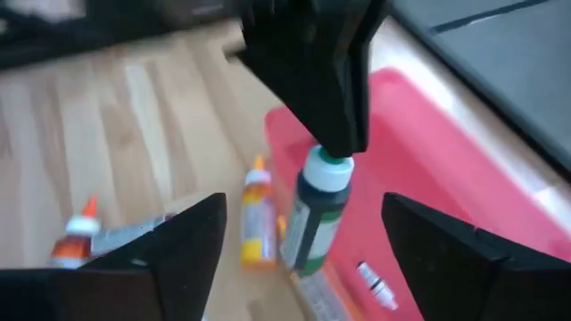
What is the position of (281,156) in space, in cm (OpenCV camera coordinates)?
(-0.3, -0.4, 35.4)

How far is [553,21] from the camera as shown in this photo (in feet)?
6.716

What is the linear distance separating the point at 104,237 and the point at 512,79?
2.171 m

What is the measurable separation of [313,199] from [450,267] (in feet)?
0.364

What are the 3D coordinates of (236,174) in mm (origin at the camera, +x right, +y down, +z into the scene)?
(-55, 17, 337)

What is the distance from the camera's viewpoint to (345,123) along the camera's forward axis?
0.476 feet

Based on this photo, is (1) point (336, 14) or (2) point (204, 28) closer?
(1) point (336, 14)

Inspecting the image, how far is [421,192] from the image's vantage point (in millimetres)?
337

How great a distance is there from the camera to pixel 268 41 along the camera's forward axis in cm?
12.5

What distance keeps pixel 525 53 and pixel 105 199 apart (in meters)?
2.438

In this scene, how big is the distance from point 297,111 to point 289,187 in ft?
0.628

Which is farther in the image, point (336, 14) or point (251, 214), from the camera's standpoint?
point (251, 214)

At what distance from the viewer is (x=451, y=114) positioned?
0.404 meters

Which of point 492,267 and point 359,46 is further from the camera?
point 359,46

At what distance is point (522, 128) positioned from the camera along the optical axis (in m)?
0.382

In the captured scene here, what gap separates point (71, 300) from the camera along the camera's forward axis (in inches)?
1.47

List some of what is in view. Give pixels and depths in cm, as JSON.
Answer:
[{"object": "dark green bottle", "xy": [318, 218], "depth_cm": 18.9}]

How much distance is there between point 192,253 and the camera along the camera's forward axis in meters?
0.074
